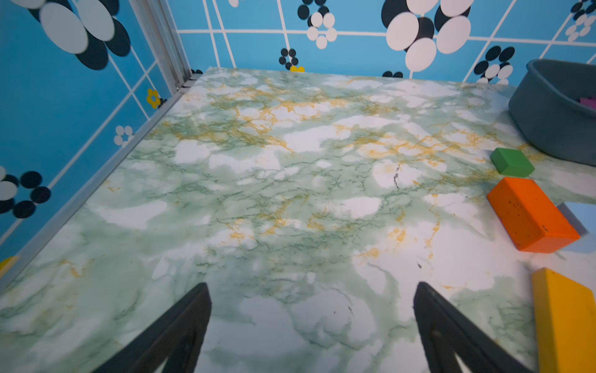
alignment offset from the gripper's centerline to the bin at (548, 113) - right by 29.8 cm / up by 3.5 cm
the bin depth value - 25.8 cm
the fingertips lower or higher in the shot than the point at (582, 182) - lower
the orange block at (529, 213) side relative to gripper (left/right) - right
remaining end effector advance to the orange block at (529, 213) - 8.5 cm
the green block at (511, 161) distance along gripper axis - 16.2 cm
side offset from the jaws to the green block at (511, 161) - right by 23.8 cm
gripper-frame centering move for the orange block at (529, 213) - right by 19.2 cm / down by 2.3 cm
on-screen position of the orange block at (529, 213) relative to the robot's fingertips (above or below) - above
